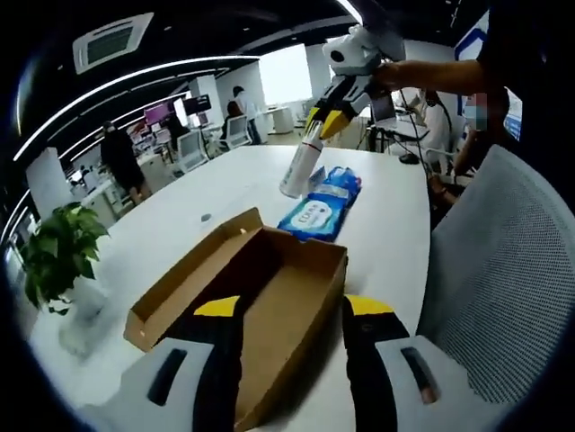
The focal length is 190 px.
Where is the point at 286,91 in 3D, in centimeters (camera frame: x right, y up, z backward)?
(-22.8, 364.3, -476.9)

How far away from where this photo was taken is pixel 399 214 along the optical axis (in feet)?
1.445

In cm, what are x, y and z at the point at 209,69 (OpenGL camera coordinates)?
(-272.2, 469.1, -436.4)

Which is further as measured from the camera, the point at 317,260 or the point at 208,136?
the point at 208,136

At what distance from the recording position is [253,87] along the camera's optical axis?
199.37 inches

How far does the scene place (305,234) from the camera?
1.252ft

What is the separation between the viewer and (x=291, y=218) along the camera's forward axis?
43.4 centimetres

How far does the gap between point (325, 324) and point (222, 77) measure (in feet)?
25.074

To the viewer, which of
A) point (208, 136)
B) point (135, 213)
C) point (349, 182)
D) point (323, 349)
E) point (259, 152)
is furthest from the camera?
point (208, 136)

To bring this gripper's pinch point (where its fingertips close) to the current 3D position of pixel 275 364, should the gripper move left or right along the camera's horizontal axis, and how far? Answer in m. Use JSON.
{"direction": "left", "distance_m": 0.024}

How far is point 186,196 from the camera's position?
724 mm

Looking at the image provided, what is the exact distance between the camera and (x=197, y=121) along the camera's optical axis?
3.314m

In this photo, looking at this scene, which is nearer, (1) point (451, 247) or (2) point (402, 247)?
(1) point (451, 247)

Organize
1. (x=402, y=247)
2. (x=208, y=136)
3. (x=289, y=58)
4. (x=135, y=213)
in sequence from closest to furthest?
(x=402, y=247)
(x=135, y=213)
(x=208, y=136)
(x=289, y=58)

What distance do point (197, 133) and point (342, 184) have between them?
246.3cm

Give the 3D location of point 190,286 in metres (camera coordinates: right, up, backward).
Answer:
(-0.196, -0.136, -0.305)

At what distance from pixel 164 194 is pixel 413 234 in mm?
1033

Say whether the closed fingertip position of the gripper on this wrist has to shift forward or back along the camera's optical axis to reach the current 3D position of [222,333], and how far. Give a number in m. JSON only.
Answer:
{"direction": "back", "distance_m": 0.057}

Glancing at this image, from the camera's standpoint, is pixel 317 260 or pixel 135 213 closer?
pixel 317 260

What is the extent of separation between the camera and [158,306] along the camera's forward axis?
0.279 metres

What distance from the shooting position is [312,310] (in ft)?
0.923

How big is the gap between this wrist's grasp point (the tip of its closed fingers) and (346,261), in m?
0.162

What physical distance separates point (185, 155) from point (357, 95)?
263.4cm

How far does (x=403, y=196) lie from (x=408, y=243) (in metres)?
0.199

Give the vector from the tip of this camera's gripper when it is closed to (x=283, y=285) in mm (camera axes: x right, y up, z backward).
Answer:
(-16, -77, -204)

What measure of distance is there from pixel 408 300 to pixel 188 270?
433 mm

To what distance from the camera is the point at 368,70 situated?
204 mm
